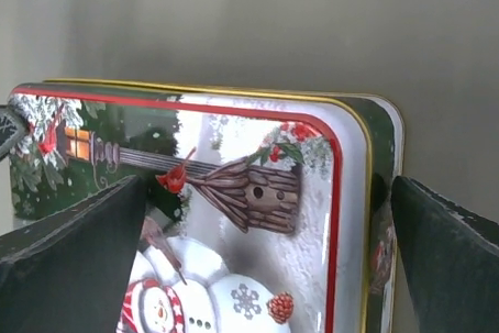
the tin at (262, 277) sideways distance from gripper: left: 1 millimeter
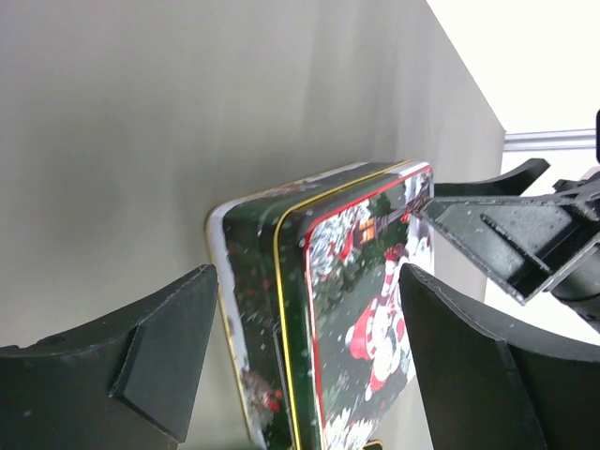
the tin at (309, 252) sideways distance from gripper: right: 1 millimeter
